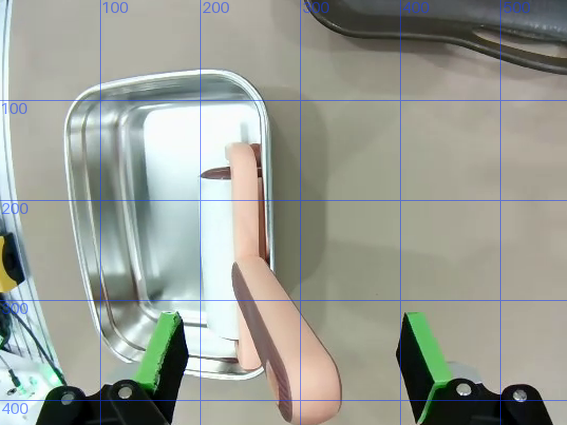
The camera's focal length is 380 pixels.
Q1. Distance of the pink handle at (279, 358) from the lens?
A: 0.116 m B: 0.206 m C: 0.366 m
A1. A

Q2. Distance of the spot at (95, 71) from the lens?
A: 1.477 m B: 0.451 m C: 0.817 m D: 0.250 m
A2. D

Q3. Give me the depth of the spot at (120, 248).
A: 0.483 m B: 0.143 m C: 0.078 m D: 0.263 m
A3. D

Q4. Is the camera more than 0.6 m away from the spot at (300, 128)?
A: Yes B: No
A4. B

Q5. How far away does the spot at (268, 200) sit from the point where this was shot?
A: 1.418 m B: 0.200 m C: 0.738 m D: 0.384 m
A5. B

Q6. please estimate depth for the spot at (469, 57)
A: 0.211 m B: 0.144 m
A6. A

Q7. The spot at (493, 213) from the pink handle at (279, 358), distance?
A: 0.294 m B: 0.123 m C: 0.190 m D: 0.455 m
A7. C

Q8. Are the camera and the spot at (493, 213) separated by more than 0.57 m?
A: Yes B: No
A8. B

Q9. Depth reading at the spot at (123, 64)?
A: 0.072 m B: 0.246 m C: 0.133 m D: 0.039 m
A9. B

